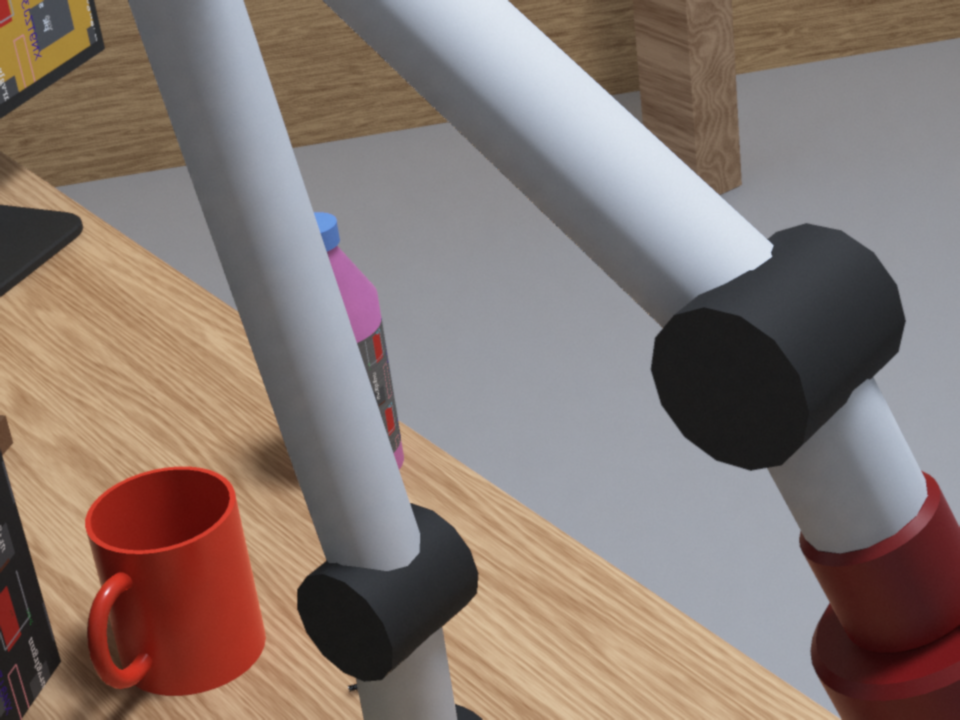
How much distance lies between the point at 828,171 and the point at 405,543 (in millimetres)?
2669

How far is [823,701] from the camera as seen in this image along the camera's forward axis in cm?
225.1

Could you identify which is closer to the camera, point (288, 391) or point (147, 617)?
point (288, 391)

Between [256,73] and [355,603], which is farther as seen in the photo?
[355,603]

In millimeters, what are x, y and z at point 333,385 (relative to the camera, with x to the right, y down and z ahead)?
(-63, 11, 848)

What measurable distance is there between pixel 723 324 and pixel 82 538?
69.6 cm

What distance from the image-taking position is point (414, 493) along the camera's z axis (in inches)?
47.65

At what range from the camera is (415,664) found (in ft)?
2.97

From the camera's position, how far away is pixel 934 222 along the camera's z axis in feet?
10.60

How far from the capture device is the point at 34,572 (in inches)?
42.18

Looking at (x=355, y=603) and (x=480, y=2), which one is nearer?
(x=480, y=2)

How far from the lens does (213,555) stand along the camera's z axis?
3.395 ft

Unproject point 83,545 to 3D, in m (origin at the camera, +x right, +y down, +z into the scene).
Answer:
(-0.243, 0.114, 1.203)

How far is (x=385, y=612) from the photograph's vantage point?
2.857ft

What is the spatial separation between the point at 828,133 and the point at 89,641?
9.037 feet

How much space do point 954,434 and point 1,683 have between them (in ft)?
6.17

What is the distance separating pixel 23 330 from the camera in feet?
4.79

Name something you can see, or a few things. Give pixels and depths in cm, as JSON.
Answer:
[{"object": "mug", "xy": [175, 591], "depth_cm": 103.2}]
